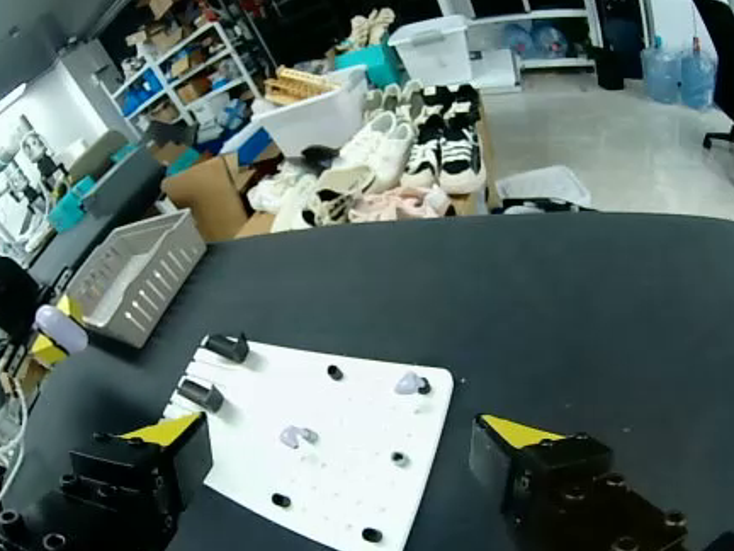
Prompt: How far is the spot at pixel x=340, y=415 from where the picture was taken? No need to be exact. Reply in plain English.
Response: Looks like 0.3 m.

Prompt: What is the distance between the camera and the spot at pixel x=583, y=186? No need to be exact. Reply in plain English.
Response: Somewhere near 1.4 m.

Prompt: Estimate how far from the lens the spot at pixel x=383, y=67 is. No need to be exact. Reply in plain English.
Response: Looks like 1.3 m.

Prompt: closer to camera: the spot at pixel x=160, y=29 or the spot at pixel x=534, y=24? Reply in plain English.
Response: The nearer one is the spot at pixel x=534, y=24.

